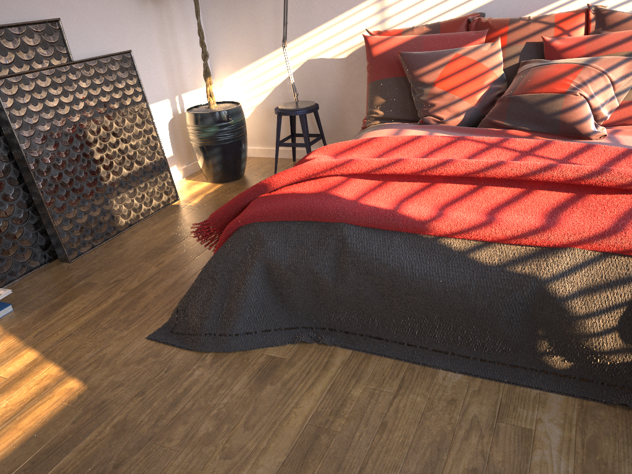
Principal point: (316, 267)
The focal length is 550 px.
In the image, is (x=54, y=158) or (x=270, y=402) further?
(x=54, y=158)

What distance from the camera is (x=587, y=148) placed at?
2143 mm

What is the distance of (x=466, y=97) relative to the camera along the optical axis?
2985 mm

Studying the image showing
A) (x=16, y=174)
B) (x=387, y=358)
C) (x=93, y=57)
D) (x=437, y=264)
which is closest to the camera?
(x=437, y=264)

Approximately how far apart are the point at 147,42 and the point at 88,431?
2.96 metres

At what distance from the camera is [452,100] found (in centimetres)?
299

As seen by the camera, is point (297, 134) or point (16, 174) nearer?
point (16, 174)

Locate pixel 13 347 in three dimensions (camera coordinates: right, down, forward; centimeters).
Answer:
(-131, 35, 237)

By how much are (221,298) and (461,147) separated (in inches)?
46.7

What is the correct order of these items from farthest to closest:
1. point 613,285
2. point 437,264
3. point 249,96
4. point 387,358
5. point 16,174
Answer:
point 249,96, point 16,174, point 387,358, point 437,264, point 613,285

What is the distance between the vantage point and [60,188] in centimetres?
306

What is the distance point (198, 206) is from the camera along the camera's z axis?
12.3 ft

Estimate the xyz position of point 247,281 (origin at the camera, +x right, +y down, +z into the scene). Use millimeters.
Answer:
(-272, 56, 2162)

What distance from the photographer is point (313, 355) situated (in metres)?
2.12

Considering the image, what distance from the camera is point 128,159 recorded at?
3.50m

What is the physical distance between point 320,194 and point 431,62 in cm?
139

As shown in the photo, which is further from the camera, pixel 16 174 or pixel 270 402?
pixel 16 174

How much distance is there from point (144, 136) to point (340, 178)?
1.93 metres

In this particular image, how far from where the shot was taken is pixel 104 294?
108 inches

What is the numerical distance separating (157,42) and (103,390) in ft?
9.32

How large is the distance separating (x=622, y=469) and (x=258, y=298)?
1341 mm

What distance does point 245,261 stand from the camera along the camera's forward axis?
2.21 meters

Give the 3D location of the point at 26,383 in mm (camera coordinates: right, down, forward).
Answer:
(-1132, 455, 2135)
